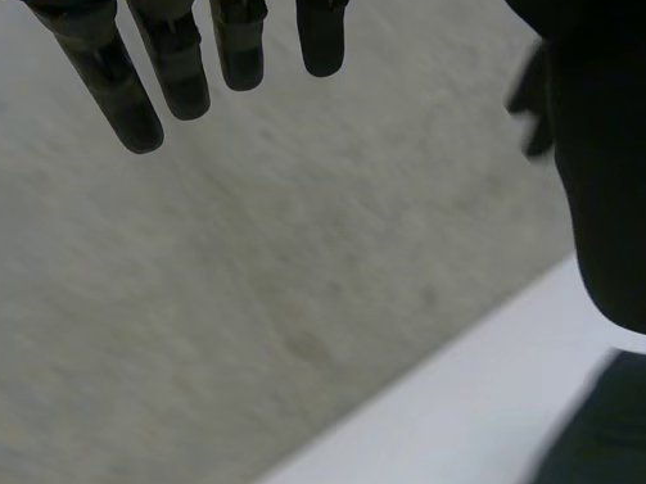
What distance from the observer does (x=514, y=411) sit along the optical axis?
1.563 ft

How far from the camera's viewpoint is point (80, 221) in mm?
535

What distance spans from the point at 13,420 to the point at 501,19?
2.712 ft

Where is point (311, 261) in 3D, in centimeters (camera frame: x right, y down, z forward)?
(-1.4, 2.4, 62.4)

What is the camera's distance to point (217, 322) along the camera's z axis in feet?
1.885

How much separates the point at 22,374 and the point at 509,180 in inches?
26.31

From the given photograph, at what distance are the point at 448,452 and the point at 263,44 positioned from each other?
51.0 cm

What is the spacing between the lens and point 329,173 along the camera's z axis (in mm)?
645

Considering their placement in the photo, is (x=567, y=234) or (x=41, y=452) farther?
(x=567, y=234)

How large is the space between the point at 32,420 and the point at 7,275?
0.481ft

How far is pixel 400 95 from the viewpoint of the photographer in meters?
0.697

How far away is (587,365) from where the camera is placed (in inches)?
19.31

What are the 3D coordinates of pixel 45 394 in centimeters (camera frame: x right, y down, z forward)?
(-27.9, 15.4, 50.5)

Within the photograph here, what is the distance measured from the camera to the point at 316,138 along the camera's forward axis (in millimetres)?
644

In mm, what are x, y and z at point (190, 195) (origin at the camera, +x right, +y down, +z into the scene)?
(-150, -52, 579)

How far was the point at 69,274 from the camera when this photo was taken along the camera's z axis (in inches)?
20.71

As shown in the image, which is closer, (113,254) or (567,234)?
(113,254)

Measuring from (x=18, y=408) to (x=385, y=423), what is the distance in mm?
380

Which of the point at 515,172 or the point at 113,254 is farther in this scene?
the point at 515,172

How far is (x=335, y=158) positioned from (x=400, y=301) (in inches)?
8.02

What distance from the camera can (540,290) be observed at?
70.9 cm
